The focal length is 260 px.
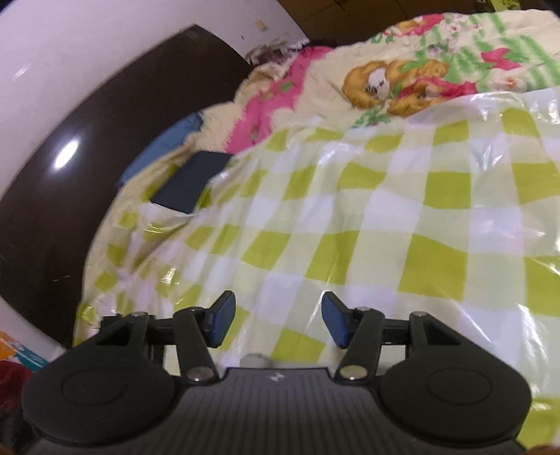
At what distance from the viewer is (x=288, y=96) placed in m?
0.71

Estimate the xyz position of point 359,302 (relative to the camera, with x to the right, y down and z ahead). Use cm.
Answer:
(6.9, 5.6, 19.8)

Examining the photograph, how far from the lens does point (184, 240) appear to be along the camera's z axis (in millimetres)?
476

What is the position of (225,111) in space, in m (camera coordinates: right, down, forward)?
(-0.162, -0.401, 0.774)

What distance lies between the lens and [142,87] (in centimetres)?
84.2

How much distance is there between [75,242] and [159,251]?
0.47 metres

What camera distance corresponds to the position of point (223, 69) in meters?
1.06

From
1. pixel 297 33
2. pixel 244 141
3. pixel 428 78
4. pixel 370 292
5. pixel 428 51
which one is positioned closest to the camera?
pixel 370 292

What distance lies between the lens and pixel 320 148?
1.215 ft

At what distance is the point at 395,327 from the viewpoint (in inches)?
3.27

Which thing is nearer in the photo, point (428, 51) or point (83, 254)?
point (428, 51)

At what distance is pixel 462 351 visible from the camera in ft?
0.17

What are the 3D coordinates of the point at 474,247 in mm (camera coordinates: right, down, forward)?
(158, 11, 160)

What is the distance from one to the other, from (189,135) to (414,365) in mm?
802

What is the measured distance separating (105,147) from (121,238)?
452 mm

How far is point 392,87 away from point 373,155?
0.23m

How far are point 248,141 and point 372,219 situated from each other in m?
0.53

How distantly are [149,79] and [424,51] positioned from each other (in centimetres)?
101.7

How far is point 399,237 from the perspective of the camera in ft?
0.66

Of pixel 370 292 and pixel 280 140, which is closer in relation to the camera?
pixel 370 292

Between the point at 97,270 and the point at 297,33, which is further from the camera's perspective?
the point at 297,33

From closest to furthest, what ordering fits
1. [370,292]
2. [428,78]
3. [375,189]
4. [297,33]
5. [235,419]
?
1. [235,419]
2. [370,292]
3. [375,189]
4. [428,78]
5. [297,33]

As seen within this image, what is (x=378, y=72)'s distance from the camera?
44.6 centimetres
